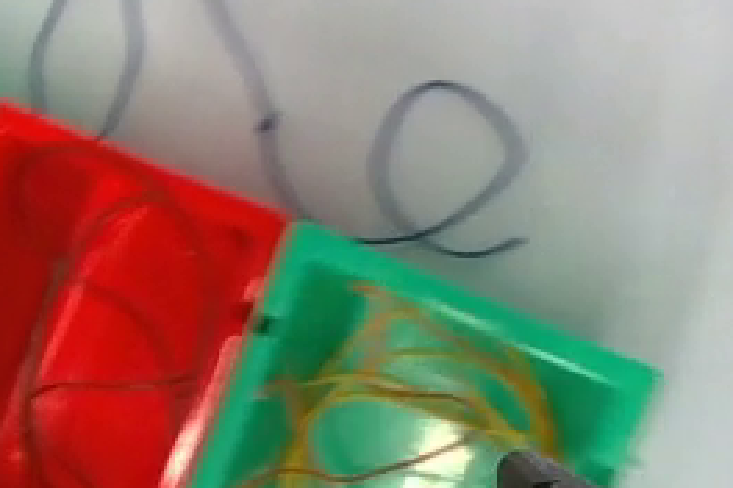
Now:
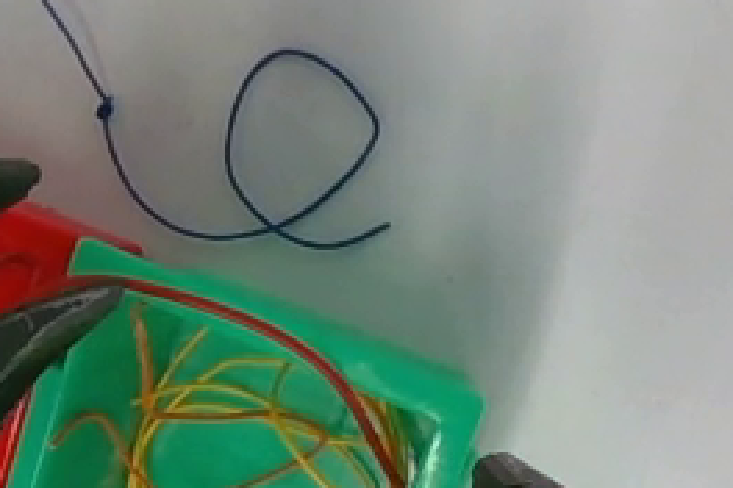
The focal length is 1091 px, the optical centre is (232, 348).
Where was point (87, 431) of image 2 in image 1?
[272, 400]
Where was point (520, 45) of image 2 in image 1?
[652, 85]
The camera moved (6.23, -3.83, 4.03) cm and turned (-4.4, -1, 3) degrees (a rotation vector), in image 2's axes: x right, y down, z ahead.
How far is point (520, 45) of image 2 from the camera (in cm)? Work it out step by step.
Same point in image 1: (652, 85)
Lens distortion: small
Without the rotation = (652, 85) rotated by (4.4, 1, -3) degrees = (667, -31)
Disparity in x = 667 - 520 = 147 px
Pixels from centre = 667 - 232 = 435 px
Depth = (focal length * move right - pixels from centre * move ahead) / disparity = (1091 * 6.23 - 435 * 4.03) / 147 = (6796.93 - 1753.05) / 147 = 5043.88 / 147 = 34.3 cm
